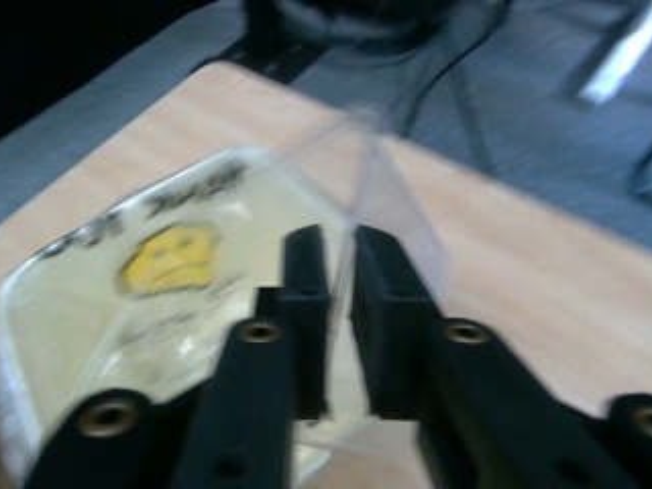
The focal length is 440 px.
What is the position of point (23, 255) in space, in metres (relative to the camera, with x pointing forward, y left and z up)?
(0.381, 0.275, -0.010)

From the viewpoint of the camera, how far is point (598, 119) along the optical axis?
4.257ft

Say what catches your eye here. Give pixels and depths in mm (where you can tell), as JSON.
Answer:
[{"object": "yellow smiley label", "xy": [168, 253], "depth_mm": 265}, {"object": "clear lid", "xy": [392, 204]}]

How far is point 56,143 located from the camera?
1.22 meters

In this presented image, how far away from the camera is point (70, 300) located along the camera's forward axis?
0.762ft

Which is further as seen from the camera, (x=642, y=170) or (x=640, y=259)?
(x=642, y=170)

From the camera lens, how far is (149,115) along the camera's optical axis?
477mm

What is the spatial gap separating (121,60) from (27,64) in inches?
14.07

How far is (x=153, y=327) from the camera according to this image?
0.916 ft

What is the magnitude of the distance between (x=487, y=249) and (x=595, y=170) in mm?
1019

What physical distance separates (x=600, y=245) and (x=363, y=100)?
1.10m

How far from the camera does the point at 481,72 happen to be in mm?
1424

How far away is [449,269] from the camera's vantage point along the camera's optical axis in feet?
1.20

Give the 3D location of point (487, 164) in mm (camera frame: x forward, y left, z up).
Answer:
(1221, -432, 216)

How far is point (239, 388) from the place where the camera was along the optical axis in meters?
0.06

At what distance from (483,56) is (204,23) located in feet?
3.09

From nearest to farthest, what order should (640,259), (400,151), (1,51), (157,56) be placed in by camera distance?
(640,259) < (400,151) < (1,51) < (157,56)
